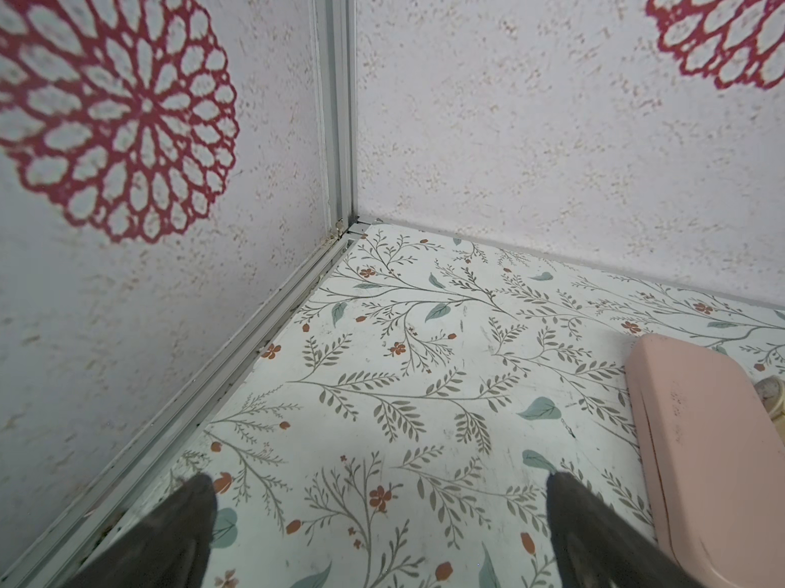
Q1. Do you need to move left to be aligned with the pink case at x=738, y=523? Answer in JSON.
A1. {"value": false}

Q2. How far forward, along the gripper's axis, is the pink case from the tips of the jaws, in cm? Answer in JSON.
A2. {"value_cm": 4.0}

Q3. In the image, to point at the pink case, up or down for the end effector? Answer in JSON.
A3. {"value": "down"}

